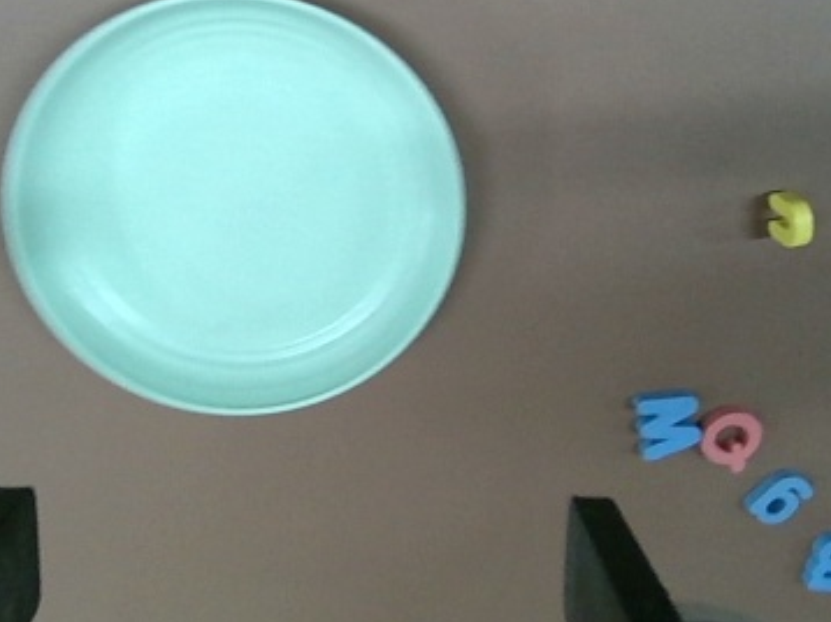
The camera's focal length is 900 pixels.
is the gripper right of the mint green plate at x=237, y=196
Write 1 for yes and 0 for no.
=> 1
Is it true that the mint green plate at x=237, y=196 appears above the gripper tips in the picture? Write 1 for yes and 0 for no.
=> 1
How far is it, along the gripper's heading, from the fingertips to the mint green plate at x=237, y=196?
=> 25.7 cm
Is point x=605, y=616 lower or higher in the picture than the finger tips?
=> lower
